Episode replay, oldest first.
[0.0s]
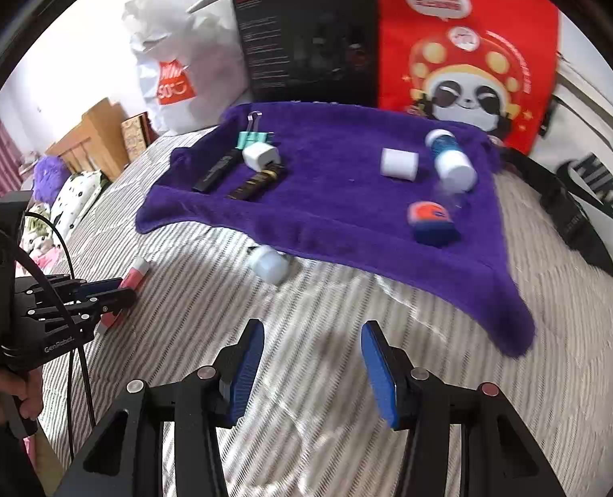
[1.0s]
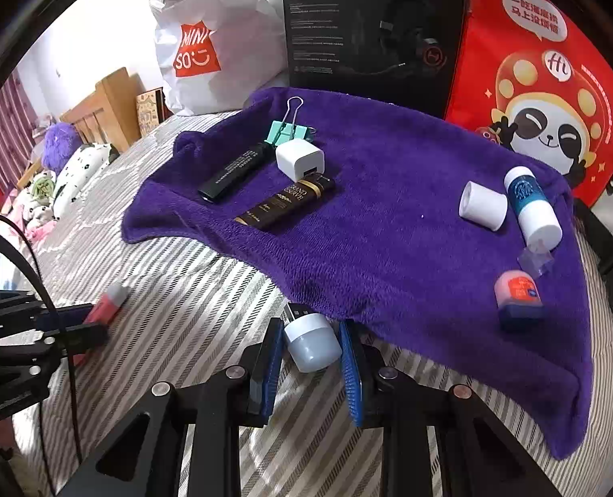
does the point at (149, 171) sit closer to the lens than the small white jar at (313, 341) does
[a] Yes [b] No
[b]
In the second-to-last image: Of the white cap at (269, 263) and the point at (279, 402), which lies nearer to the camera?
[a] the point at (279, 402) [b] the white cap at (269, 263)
[a]
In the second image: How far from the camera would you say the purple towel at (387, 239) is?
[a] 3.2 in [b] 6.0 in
[b]
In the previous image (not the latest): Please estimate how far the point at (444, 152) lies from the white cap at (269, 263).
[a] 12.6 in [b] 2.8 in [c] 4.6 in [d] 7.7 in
[d]
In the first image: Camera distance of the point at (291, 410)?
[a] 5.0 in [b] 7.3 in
[a]
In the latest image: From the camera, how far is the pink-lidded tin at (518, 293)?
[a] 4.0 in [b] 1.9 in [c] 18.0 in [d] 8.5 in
[a]
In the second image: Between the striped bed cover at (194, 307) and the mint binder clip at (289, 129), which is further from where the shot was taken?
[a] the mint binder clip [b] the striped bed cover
[a]
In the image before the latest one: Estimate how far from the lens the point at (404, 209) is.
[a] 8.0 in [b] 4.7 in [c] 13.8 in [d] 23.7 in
[a]
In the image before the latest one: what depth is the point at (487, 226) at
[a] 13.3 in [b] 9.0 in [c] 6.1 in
[c]
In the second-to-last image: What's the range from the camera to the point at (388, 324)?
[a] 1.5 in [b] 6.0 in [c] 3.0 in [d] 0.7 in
[b]
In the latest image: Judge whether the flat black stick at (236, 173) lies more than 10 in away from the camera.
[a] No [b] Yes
[a]
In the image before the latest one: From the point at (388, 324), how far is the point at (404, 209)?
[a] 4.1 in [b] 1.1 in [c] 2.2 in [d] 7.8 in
[a]
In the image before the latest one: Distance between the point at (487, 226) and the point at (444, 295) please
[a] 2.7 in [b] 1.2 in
[a]
